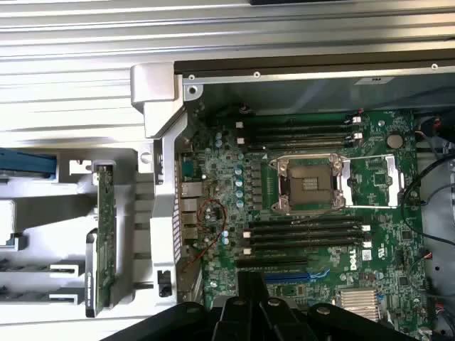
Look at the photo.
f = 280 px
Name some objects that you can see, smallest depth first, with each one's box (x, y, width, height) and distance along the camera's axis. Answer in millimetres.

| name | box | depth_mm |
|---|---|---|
| blue plastic part | [0, 148, 57, 30] | 277 |
| black cable | [400, 153, 55, 93] | 339 |
| silver heatsink | [341, 288, 39, 34] | 350 |
| blue plastic part | [264, 269, 66, 14] | 350 |
| black RAM slot | [235, 256, 73, 12] | 354 |
| black RAM slot | [246, 229, 117, 15] | 356 |
| black RAM slot | [250, 237, 113, 13] | 356 |
| black RAM slot | [251, 222, 109, 13] | 359 |
| black RAM slot | [249, 215, 115, 14] | 360 |
| green motherboard | [179, 109, 252, 228] | 361 |
| metal CPU socket | [269, 153, 75, 62] | 363 |
| black RAM slot | [244, 132, 107, 12] | 364 |
| black RAM slot | [245, 139, 108, 13] | 364 |
| black RAM slot | [244, 121, 106, 12] | 365 |

